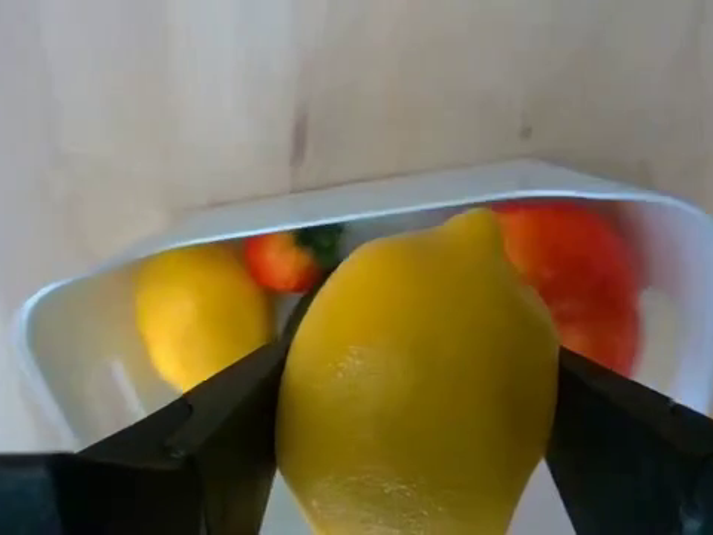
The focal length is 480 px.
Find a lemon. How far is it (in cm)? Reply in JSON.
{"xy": [416, 394], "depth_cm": 7.7}
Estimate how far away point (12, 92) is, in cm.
18.6
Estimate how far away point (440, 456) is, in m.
0.076
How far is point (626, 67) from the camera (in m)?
0.178
